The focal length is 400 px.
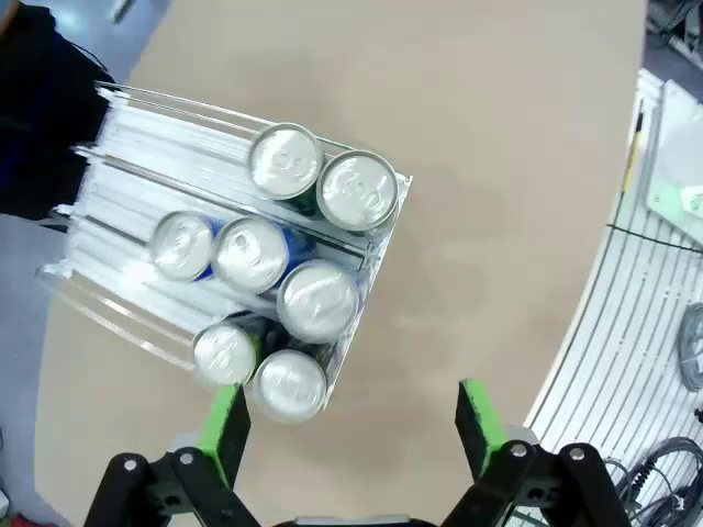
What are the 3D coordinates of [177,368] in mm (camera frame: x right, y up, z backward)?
(-199, -117, -407)

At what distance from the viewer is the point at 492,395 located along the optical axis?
38.5 centimetres

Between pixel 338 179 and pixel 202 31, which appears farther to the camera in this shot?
pixel 202 31

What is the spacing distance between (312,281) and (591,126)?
1.180ft

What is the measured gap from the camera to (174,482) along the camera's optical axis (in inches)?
3.38

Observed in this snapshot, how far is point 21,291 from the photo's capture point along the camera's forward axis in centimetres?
138.3

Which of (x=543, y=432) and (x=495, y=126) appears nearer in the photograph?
(x=495, y=126)

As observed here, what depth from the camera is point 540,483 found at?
0.087 m

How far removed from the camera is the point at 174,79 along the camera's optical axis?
1.314 ft

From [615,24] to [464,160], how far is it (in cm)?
31.1

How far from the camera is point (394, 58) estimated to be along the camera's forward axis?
0.383 m

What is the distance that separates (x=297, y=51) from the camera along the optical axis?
39.0 cm

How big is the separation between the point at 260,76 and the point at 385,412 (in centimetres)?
38.6

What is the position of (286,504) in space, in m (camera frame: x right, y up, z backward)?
(-0.079, -0.281, -0.401)

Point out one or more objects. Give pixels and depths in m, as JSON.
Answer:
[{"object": "silver can tops", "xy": [315, 301], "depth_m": 0.251}]

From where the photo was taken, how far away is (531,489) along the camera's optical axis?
88mm

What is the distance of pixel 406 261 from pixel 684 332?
20.12 inches

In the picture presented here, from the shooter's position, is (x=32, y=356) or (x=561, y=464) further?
(x=32, y=356)
